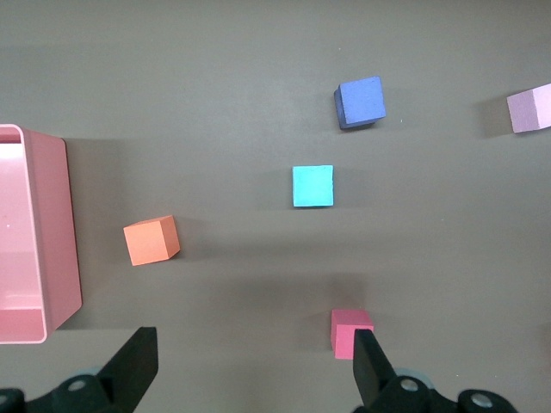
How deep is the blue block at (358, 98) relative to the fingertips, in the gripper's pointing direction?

~13.2in.

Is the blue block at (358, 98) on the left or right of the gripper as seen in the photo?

Right.

